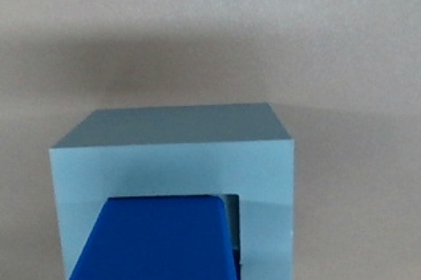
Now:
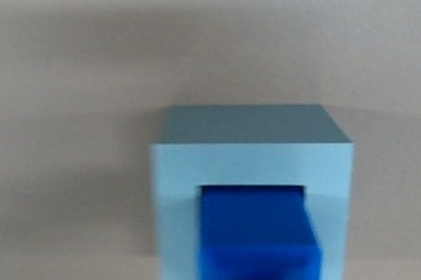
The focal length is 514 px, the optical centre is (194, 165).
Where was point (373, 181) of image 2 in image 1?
[333, 193]
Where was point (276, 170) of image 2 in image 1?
[201, 177]
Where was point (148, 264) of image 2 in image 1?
out of view
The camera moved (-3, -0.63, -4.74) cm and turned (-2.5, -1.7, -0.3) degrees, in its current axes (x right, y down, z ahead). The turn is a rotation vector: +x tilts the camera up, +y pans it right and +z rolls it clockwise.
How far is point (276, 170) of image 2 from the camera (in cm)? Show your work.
In image 1: (201, 177)
Lens distortion: small
With the camera's turn undone = (201, 177) rotated by (2.5, 1.7, 0.3) degrees = (216, 155)
Shift in x = 216 - 276 = -60 px
Pixels from centre = 216 - 194 = 22 px
Depth = (focal length * move right - pixels from centre * move ahead) / shift = (514 * (-3) - 22 * (-4.74)) / (-60) = (-1542 - (-104.28)) / (-60) = -1437.72 / (-60) = 24.0 cm
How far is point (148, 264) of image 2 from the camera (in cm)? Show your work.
In image 1: out of view, so can't triangulate
Depth by eye ≈ 34.7 cm
